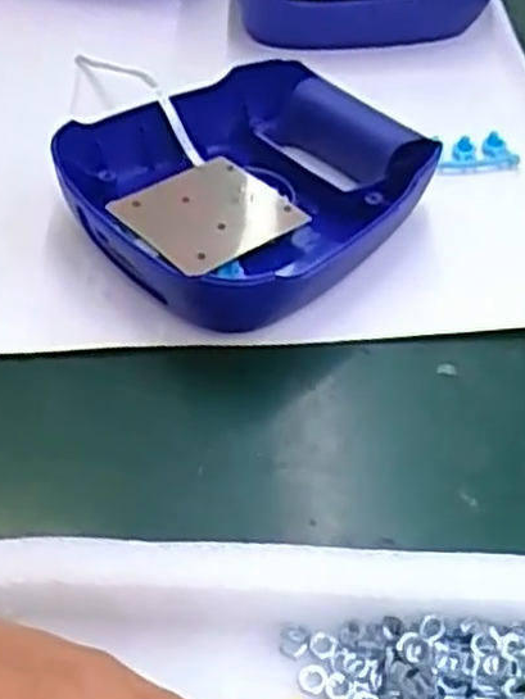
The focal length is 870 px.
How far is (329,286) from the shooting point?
461mm

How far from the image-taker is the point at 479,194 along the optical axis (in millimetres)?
532

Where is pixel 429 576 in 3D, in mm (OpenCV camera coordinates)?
(58, 79, 297)

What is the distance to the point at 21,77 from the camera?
671mm

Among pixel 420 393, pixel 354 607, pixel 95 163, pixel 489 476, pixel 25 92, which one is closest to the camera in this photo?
pixel 354 607

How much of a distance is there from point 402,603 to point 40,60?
0.519m

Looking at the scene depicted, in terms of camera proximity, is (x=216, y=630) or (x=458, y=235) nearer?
(x=216, y=630)

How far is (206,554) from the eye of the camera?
0.305 metres

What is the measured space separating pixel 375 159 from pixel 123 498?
0.244 m

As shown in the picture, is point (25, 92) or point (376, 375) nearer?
point (376, 375)

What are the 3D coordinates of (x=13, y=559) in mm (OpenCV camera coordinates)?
(-90, 76, 305)

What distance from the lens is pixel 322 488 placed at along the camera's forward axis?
37.6 centimetres

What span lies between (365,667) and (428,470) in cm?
11.2

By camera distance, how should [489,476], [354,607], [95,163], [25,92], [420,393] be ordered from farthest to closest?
1. [25,92]
2. [95,163]
3. [420,393]
4. [489,476]
5. [354,607]

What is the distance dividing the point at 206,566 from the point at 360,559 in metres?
0.055

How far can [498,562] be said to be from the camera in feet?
0.989

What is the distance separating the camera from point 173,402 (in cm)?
41.8

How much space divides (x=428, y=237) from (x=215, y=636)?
0.290 m

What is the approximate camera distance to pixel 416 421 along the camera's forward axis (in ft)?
1.325

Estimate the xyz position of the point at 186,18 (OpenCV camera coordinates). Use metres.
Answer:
(-0.057, -0.243, 0.691)

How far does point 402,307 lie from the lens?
51.2 centimetres

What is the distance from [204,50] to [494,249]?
266 millimetres

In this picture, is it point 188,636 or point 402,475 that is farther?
point 402,475
